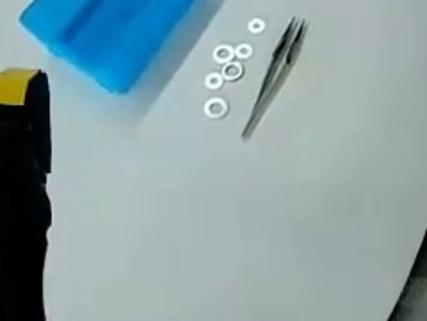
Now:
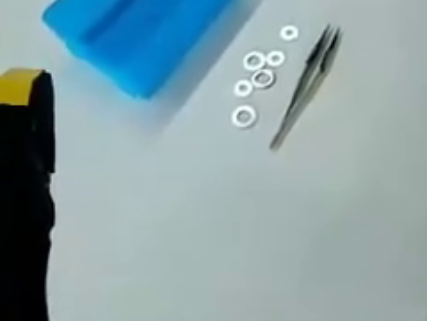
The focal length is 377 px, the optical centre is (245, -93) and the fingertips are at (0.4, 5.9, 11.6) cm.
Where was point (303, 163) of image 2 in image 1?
[273, 153]
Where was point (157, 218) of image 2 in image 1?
[141, 207]
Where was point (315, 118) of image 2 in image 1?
[283, 109]
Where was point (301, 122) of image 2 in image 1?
[270, 112]
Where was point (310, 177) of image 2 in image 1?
[280, 165]
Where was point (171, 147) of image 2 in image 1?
[149, 139]
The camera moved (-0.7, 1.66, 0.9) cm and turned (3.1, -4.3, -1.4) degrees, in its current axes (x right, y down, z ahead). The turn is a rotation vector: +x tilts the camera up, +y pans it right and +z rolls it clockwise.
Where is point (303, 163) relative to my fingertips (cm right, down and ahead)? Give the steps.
Same point in image 1: (273, 153)
Lens distortion: too large to triangulate
Depth by eye ~ 21.5 cm
Right of the camera ~ 4.0 cm
Down from the camera ~ 17.6 cm
Offset = (right, down, depth) - fingertips = (4.0, 17.6, 21.5) - (0.4, 5.9, 11.6) = (3.6, 11.7, 9.9) cm
Between the fingers? no
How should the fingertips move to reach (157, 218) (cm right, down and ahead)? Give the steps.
Same point in image 1: (141, 207)
Lens distortion: too large to triangulate
Depth by eye ~ 18.6 cm
Right of the camera ~ -6.0 cm
Down from the camera ~ 21.1 cm
Offset = (right, down, depth) - fingertips = (-6.0, 21.1, 18.6) - (0.4, 5.9, 11.6) = (-6.4, 15.2, 7.0) cm
Between the fingers? no
